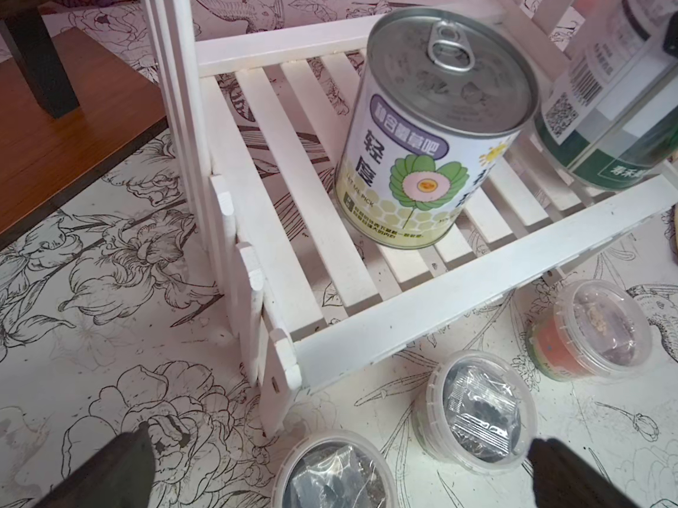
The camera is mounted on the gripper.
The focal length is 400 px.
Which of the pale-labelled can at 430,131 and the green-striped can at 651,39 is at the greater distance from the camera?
The green-striped can.
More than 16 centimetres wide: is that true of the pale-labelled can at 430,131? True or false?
False.
